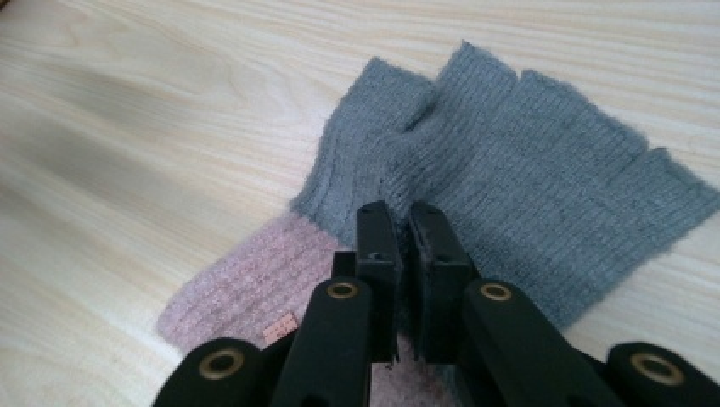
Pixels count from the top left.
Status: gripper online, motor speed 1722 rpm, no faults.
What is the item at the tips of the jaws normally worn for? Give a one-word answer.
Warmth
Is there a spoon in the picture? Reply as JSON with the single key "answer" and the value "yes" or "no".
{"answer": "no"}
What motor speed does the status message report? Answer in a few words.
1722 rpm
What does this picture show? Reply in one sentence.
A black robotic gripper is at a grey and pink knitted fingerless glove lying on a pale wood-grain surface.
How far does the grey-and-pink knitted gloves located at (510, 178) lie from the point of view of this shot? Give it in inches. Number only.
4.2
